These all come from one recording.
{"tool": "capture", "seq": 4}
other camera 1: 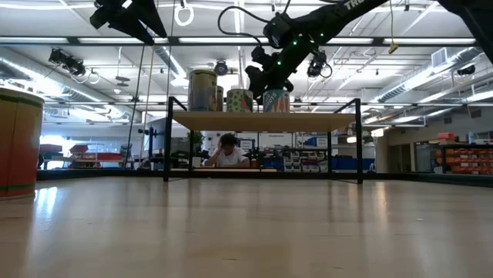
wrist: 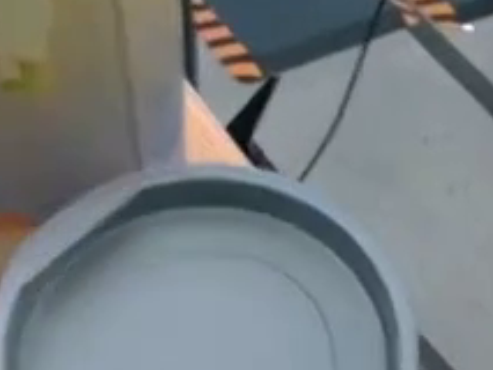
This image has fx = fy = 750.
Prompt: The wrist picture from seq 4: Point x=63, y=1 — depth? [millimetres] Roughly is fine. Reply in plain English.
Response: From where the picture was taken, point x=63, y=1 is about 125 mm away.

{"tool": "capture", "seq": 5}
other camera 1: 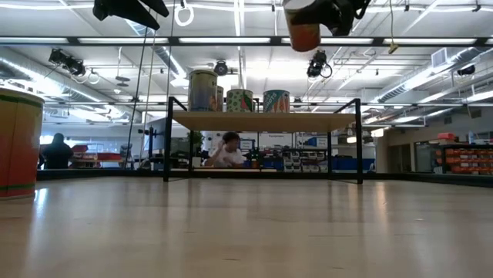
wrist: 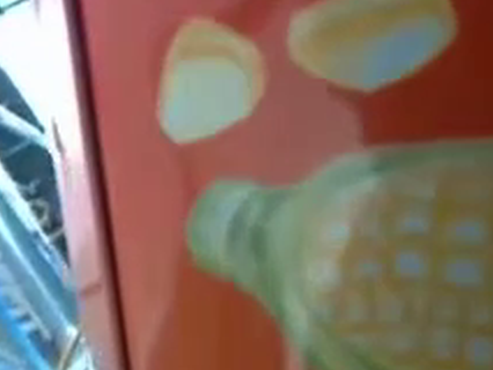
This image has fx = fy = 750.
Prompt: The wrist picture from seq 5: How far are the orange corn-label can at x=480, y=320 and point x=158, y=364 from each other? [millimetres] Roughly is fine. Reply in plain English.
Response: Taking depth into account, the orange corn-label can at x=480, y=320 and point x=158, y=364 are 27 mm apart.

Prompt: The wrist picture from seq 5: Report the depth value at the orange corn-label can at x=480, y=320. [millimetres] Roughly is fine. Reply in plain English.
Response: The estimated depth of the orange corn-label can at x=480, y=320 from the camera is 55 mm.

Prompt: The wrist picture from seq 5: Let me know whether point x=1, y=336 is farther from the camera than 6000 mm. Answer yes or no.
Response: no

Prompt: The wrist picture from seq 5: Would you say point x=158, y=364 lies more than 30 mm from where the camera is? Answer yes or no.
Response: yes

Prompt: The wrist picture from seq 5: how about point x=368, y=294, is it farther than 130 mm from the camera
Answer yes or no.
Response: no

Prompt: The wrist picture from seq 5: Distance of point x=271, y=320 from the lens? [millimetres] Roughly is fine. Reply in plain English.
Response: The camera sees point x=271, y=320 at a depth of 59 mm.

